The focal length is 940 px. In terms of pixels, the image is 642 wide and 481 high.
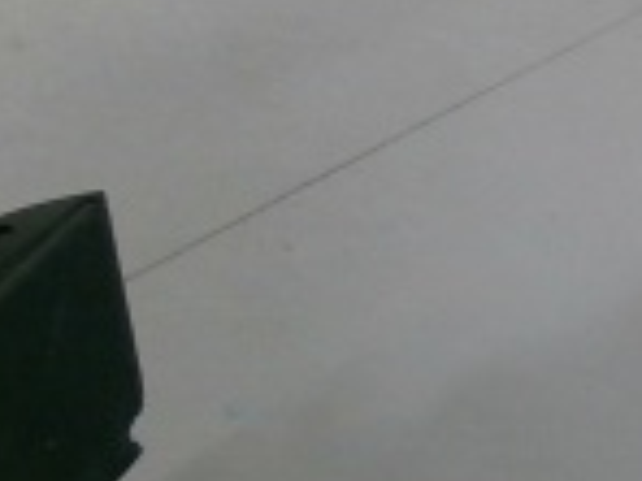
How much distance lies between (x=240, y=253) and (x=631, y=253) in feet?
0.187

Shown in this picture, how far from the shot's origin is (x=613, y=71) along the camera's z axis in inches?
5.98

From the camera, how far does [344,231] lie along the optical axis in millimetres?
138

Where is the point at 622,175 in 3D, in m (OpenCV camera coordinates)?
(0.047, -0.011, 0.143)

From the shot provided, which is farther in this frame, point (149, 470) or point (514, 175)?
point (514, 175)

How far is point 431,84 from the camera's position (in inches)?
5.92

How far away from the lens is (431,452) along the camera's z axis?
0.403 ft

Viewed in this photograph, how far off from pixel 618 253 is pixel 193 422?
0.065 metres

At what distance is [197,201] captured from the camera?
0.141m

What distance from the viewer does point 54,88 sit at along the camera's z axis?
149mm

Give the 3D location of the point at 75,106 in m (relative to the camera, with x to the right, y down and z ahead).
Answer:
(-0.034, -0.019, 0.148)

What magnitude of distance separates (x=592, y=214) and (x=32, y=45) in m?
0.087

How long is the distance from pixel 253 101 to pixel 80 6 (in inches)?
1.20

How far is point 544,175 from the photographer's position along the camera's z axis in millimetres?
143

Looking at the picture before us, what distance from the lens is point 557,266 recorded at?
135 mm

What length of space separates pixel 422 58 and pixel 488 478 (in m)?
0.068

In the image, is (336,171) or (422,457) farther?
(336,171)

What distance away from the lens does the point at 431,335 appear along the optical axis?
130mm

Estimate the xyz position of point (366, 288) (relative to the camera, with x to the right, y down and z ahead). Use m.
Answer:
(0.007, 0.007, 0.134)
